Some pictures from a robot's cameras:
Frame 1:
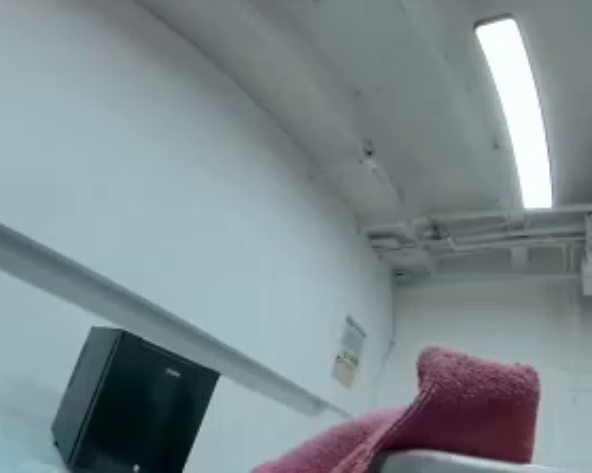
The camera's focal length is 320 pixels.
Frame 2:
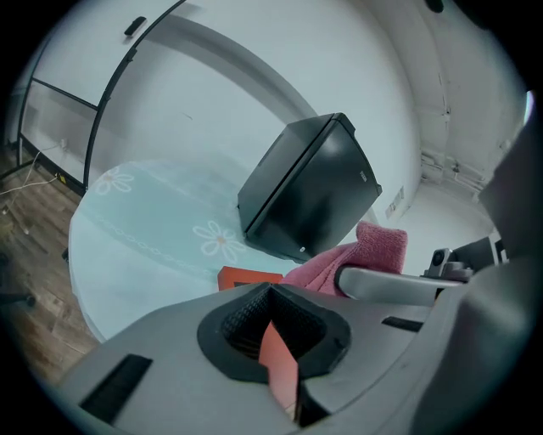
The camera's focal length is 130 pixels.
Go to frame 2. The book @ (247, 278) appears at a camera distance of twenty-four centimetres.
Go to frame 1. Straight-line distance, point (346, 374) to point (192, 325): one hundred sixty-six centimetres.
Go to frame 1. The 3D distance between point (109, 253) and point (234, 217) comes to eighty-one centimetres.
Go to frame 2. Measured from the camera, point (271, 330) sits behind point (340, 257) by seven centimetres.
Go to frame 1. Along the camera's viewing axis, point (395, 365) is three hundred twenty-one centimetres out.
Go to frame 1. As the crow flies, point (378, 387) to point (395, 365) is twenty-seven centimetres.
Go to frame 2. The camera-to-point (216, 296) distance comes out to eight centimetres.
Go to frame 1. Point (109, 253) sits one hundred twenty-six centimetres from the camera.
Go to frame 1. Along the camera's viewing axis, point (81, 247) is one hundred sixteen centimetres out.
